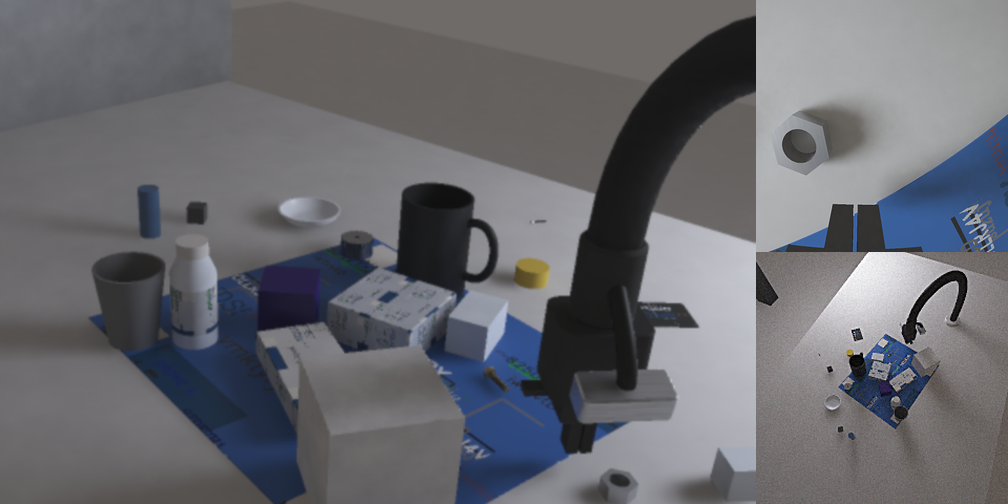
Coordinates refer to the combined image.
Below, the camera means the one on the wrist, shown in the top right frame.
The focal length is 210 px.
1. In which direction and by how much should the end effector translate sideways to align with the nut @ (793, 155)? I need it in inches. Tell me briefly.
About 1.2 in left.
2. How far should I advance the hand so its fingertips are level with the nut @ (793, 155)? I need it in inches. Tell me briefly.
0.4 in or so.
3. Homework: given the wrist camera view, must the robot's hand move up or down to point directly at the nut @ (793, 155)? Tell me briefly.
Needs to go up.
